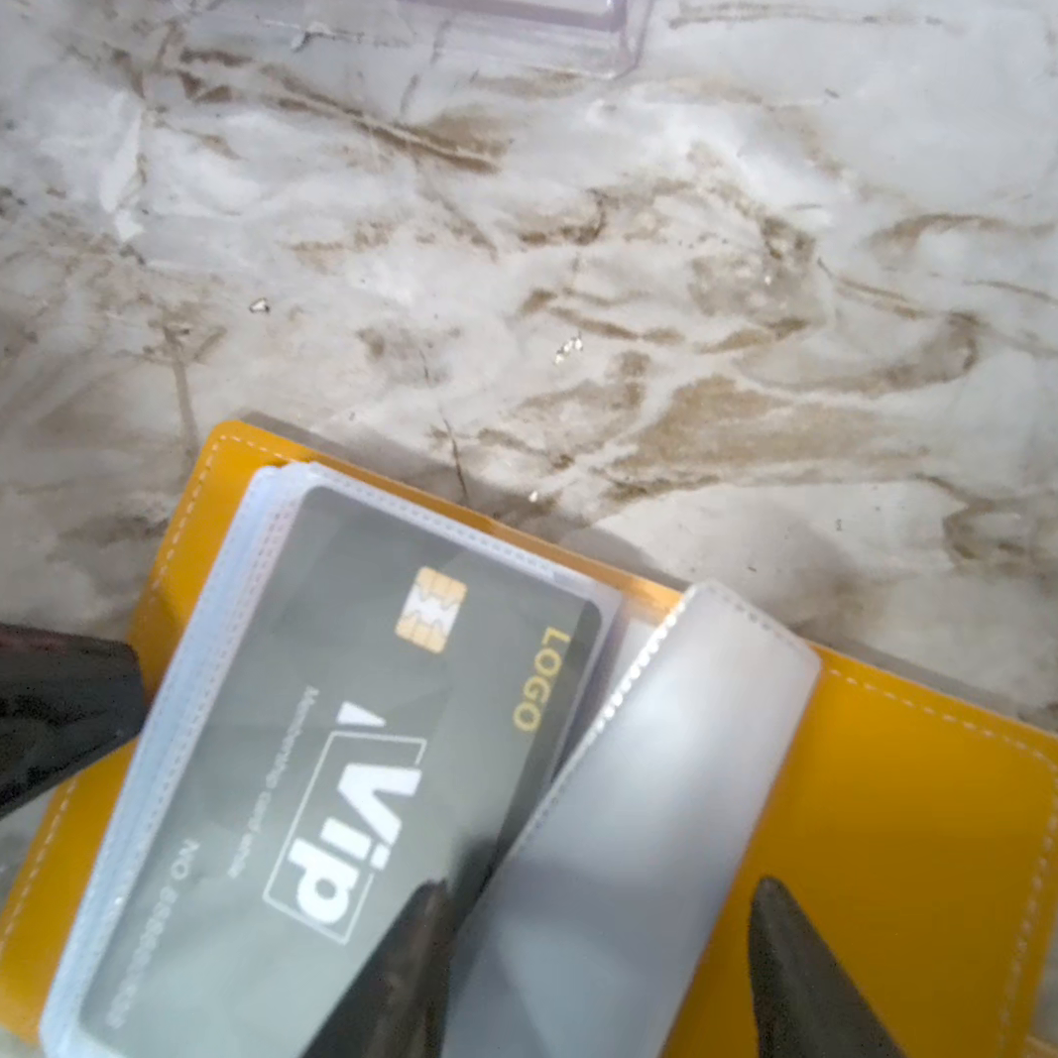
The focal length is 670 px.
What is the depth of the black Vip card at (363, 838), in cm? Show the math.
True size ~ 5.1 cm
Edge pixels: (188, 760), (477, 889)
Size in the image = sqrt((477 - 188)**2 + (889 - 760)**2) = 316 px
Distance = focal length * true size / size in the image = 670 * 5.1 / 316 = 10.8 cm
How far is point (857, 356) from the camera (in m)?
0.122
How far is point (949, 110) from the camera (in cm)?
12.9
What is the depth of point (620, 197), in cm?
13.2
